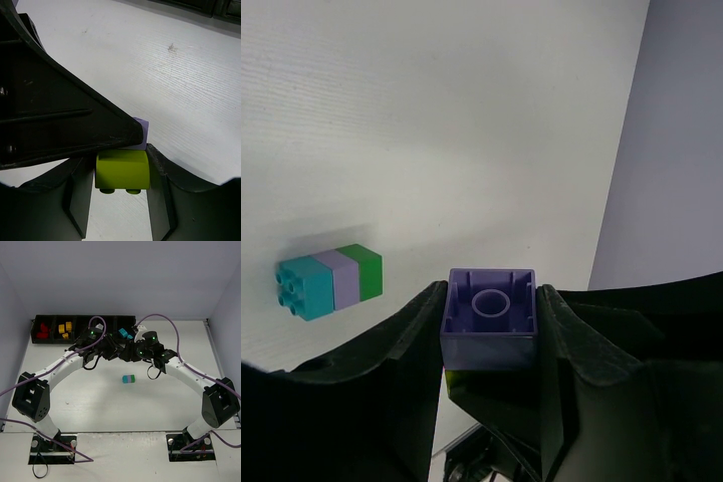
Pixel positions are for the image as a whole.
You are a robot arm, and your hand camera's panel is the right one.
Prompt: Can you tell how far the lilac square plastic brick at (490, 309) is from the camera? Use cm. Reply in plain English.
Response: The lilac square plastic brick at (490, 309) lies at roughly 13.8cm from the camera.

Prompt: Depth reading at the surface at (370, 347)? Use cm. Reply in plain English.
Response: By my estimate, the surface at (370, 347) is 8.7cm from the camera.

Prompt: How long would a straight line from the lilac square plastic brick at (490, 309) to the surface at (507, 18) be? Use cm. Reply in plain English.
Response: The vector from the lilac square plastic brick at (490, 309) to the surface at (507, 18) has a length of 31.5cm.

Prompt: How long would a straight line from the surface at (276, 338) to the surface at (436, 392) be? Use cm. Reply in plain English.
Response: The distance from the surface at (276, 338) to the surface at (436, 392) is 19.6cm.

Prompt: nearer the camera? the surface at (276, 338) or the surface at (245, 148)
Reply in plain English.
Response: Looking at the surface at (276, 338) and the surface at (245, 148), what sits nearer the lens is the surface at (245, 148).

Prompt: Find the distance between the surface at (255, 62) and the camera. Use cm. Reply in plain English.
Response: Relative to the camera, the surface at (255, 62) sits at a depth of 21.9cm.

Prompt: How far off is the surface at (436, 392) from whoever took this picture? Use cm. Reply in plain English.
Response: Relative to the camera, the surface at (436, 392) sits at a depth of 12.3cm.

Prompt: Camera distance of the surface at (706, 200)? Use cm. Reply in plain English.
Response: From the lens, the surface at (706, 200) is about 60.6cm away.

